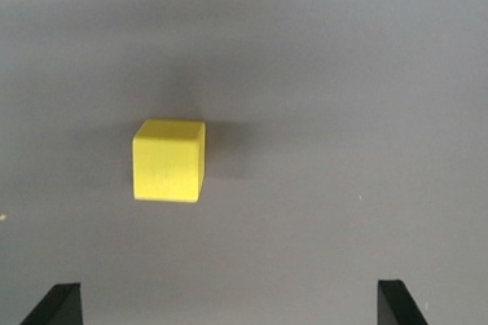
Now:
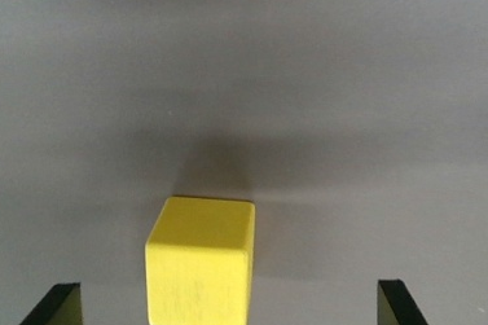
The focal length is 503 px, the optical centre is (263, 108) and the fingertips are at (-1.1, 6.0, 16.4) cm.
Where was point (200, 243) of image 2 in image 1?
[168, 137]
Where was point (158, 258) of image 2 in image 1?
[141, 145]
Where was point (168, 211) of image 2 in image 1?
[147, 125]
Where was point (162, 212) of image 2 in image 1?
[142, 126]
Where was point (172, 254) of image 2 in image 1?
[150, 143]
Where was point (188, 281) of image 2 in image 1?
[160, 163]
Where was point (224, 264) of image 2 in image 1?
[184, 150]
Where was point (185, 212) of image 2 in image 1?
[158, 124]
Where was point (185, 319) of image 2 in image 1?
[158, 191]
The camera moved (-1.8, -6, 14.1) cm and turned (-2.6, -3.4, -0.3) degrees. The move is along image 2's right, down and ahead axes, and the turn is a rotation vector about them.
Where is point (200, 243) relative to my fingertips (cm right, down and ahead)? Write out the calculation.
Same point in image 1: (168, 137)
Lens distortion: small
Without the rotation = (168, 137) rotated by (2.6, 3.4, 0.3) degrees = (199, 114)
Shift in y = 114 - 243 = -129 px
Pixels from centre = 114 - 108 = 6 px
Depth = (focal length × move down - pixels from centre × move ahead) / shift = (503 × (-6) - 6 × 14.1) / (-129) = (-3018 - 84.6) / (-129) = -3102.6 / (-129) = 24.1 cm
Right of the camera = (x - centre x) × depth / focal length = (200 - 263) × 24.1 / 503 = -3.0 cm
Down from the camera = (y - centre y) × depth / focal length = (243 - 108) × 24.1 / 503 = 6.5 cm
From the fingertips = (right, down, depth) - fingertips = (-3.0, 6.5, 24.1) - (-1.1, 6.0, 16.4) = (-1.9, 0.5, 7.7) cm
If I closed now, would that point be between the fingertips? no
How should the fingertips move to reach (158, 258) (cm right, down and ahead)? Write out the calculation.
Same point in image 1: (141, 145)
Lens distortion: small
Without the rotation = (141, 145) rotated by (2.6, 3.4, 0.3) degrees = (172, 121)
Shift in y = 121 - 258 = -137 px
Pixels from centre = 121 - 108 = 13 px
Depth = (focal length × move down - pixels from centre × move ahead) / shift = (503 × (-6) - 13 × 14.1) / (-137) = (-3018 - 183.3) / (-137) = -3201.3 / (-137) = 23.4 cm
Right of the camera = (x - centre x) × depth / focal length = (158 - 263) × 23.4 / 503 = -4.9 cm
Down from the camera = (y - centre y) × depth / focal length = (258 - 108) × 23.4 / 503 = 7.0 cm
From the fingertips = (right, down, depth) - fingertips = (-4.9, 7.0, 23.4) - (-1.1, 6.0, 16.4) = (-3.8, 1.0, 7.0) cm
If I closed now, would that point be between the fingertips? no
